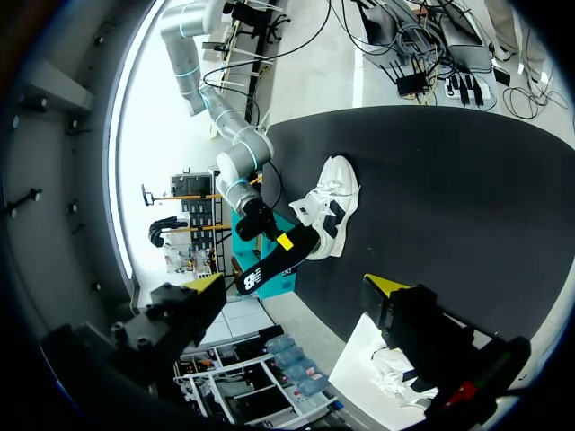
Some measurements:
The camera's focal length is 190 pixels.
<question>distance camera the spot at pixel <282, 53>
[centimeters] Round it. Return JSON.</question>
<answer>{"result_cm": 209}</answer>
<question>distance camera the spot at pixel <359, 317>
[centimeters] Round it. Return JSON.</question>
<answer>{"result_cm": 46}</answer>
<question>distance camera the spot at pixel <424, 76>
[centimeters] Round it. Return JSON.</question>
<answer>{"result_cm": 64}</answer>
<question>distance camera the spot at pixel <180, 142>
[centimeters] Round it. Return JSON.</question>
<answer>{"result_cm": 260}</answer>
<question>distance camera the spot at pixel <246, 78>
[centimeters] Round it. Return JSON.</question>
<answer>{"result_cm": 287}</answer>
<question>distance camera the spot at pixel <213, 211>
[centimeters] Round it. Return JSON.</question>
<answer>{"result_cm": 287}</answer>
